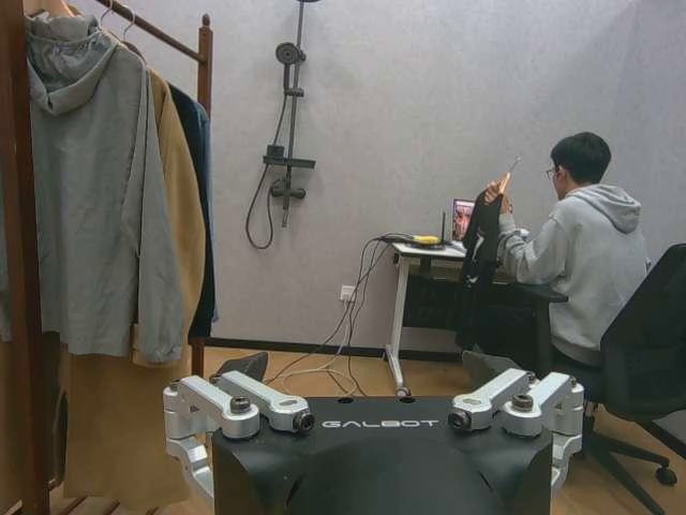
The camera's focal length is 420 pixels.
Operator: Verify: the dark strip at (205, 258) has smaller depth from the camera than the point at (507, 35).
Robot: Yes
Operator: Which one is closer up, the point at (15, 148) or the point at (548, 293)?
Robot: The point at (15, 148)
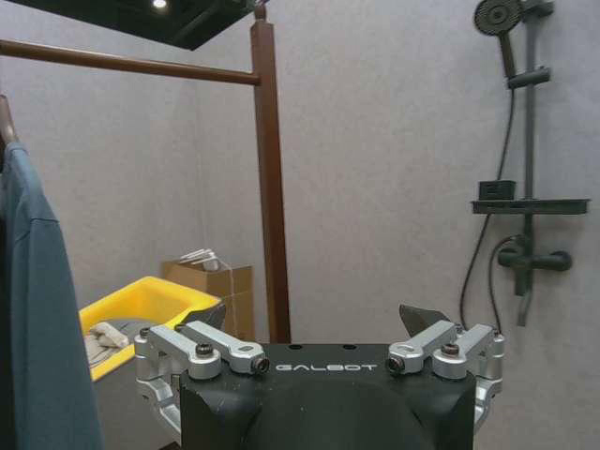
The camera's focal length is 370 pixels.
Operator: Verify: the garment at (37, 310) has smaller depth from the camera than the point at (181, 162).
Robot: Yes
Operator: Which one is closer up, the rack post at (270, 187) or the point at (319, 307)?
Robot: The rack post at (270, 187)
